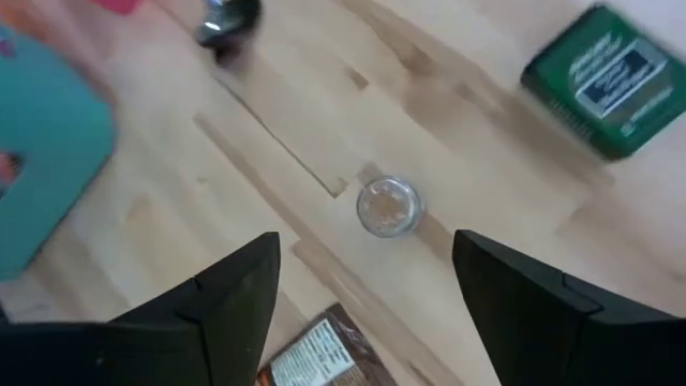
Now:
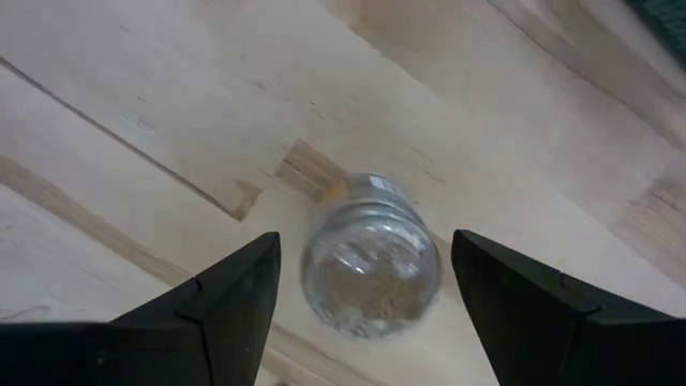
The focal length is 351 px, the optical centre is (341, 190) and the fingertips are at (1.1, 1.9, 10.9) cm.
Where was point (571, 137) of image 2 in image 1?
[523, 179]
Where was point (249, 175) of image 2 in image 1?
[344, 175]
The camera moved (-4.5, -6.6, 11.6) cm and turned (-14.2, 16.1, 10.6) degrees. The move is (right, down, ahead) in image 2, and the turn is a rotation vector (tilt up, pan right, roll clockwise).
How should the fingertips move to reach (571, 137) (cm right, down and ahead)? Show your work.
Same point in image 1: (523, 179)
Lens distortion: small
With the camera's turn undone = (523, 179) rotated by (14.2, -16.1, -10.6) degrees = (404, 71)
Disparity in x = 404 − 571 = -167 px
Pixels from centre = 404 − 341 = 63 px
Depth = (focal length × move right − pixels from centre × move ahead) / disparity = (351 × (-4.5) − 63 × 11.6) / (-167) = (-1579.5 − 730.8) / (-167) = -2310.3 / (-167) = 13.8 cm
Right of the camera ≈ 9.2 cm
Down from the camera ≈ -2.1 cm
From the fingertips = (right, down, depth) − fingertips = (9.2, -2.1, 13.8) − (1.1, 1.9, 10.9) = (8.1, -4.0, 2.9) cm
If I closed now, would that point be between the fingertips? no
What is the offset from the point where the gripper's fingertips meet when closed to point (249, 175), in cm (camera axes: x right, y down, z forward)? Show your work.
Same point in image 1: (344, 175)
Lens distortion: small
With the camera's turn undone = (344, 175) rotated by (14.2, -16.1, -10.6) degrees = (229, 92)
Disparity in y = 92 − 175 = -83 px
Pixels from centre = 92 − 190 = -98 px
Depth = (focal length × move down − pixels from centre × move ahead) / disparity = (351 × (-6.6) − (-98) × 11.6) / (-83) = (-2316.6 − (-1136.8)) / (-83) = -1179.8 / (-83) = 14.2 cm
Right of the camera = (x − centre x) × depth / focal length = (249 − 341) × 14.2 / 351 = -3.7 cm
Down from the camera = (y − centre y) × depth / focal length = (175 − 190) × 14.2 / 351 = -0.6 cm
From the fingertips = (right, down, depth) − fingertips = (-3.7, -0.6, 14.2) − (1.1, 1.9, 10.9) = (-4.8, -2.5, 3.3) cm
If I closed now, would that point be between the fingertips? no
